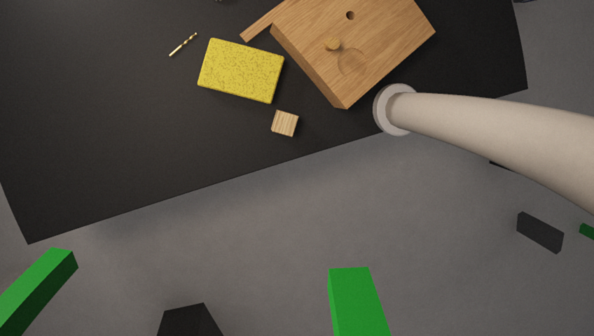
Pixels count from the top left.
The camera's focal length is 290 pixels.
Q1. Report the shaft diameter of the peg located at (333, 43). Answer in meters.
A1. 0.018

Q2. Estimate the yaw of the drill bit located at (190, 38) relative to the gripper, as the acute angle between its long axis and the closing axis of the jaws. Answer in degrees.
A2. 38

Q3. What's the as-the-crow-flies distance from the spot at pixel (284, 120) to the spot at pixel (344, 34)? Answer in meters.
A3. 0.153

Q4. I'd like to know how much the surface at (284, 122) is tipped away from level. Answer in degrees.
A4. 0

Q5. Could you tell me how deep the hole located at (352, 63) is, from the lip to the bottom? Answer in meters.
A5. 0.004

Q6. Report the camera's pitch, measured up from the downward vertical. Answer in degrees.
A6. 17

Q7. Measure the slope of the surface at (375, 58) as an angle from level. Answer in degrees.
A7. 0

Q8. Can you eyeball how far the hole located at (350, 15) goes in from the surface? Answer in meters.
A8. 0.023

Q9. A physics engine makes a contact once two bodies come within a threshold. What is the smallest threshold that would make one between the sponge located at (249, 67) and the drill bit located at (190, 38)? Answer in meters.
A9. 0.027

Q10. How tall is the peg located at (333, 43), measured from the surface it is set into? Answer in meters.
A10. 0.020

